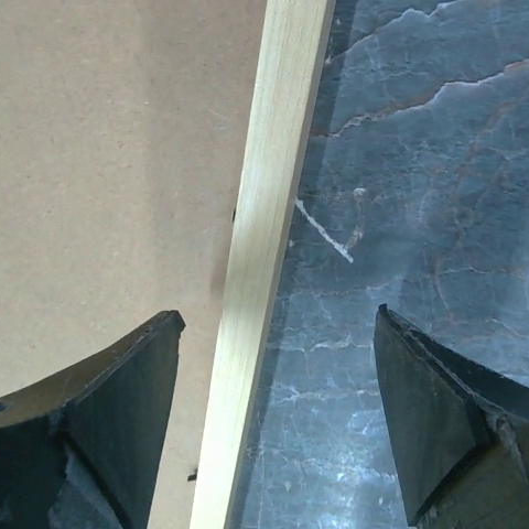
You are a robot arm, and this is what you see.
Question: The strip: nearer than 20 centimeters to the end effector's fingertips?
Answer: Yes.

